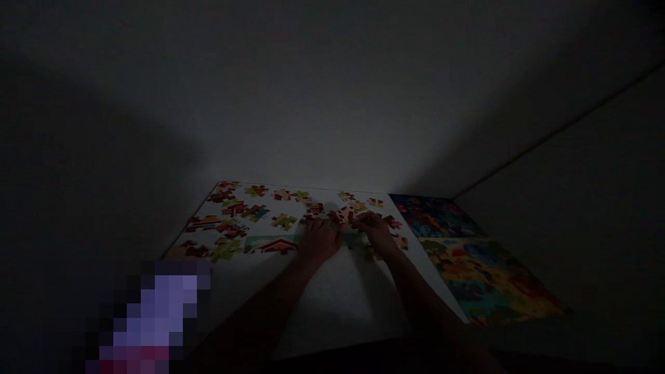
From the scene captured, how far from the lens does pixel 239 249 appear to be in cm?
33.5

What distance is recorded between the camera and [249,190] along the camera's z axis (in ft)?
1.596

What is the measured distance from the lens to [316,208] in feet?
1.572

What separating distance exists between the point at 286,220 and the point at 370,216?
8.37 inches

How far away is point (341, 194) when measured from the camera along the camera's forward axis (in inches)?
22.41

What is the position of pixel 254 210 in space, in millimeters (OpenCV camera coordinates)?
(-199, 80, 426)

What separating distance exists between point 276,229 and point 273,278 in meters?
0.137

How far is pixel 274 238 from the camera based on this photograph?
1.225 feet

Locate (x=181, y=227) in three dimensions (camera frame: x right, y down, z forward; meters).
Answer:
(-0.316, 0.115, 0.346)

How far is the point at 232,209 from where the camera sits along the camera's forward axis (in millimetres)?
415

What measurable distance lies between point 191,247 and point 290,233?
0.193 metres

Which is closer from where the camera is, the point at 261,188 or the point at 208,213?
the point at 208,213

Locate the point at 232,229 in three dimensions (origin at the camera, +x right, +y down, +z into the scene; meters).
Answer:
(-0.220, 0.126, 0.367)

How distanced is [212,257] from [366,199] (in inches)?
18.17

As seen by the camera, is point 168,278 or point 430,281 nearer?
point 168,278

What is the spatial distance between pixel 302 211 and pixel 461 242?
1.682 feet

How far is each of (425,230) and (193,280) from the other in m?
0.588

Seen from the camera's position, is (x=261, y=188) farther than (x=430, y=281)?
Yes

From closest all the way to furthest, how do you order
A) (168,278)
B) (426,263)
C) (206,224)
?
(168,278)
(206,224)
(426,263)

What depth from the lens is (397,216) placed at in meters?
0.536

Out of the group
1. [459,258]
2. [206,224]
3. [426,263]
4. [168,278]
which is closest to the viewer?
[168,278]

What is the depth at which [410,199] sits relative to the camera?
64.6 cm

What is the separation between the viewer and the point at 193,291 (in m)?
0.287
